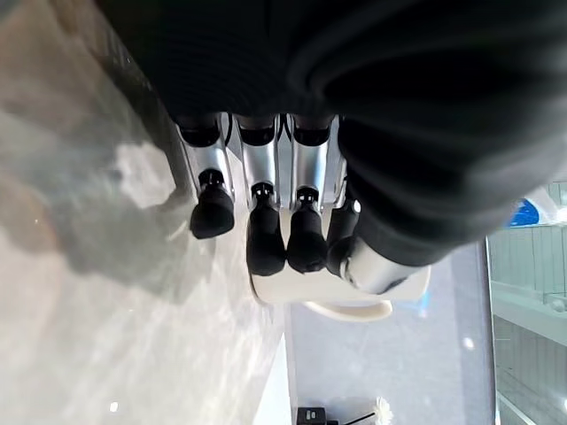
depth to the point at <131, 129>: 82 millimetres.
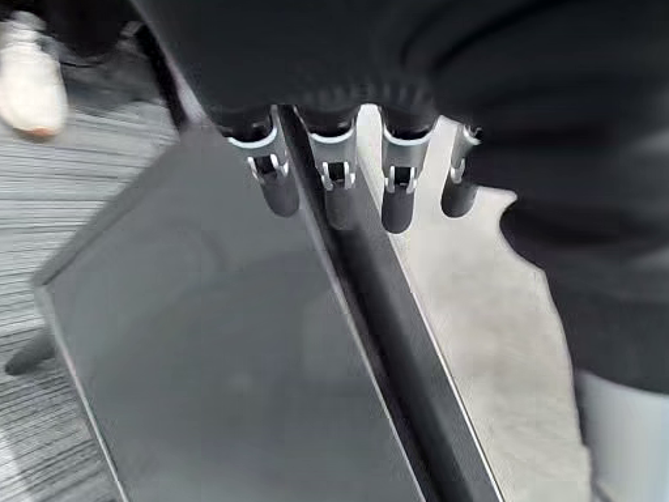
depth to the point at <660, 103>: 42 millimetres.
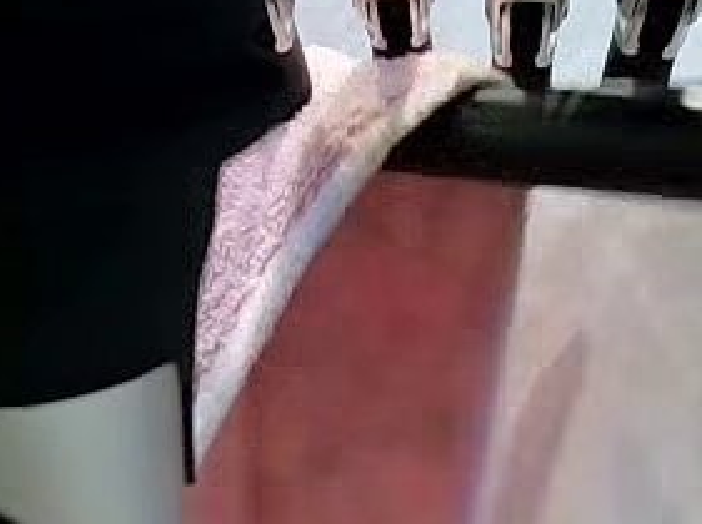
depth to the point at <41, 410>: 62 millimetres.
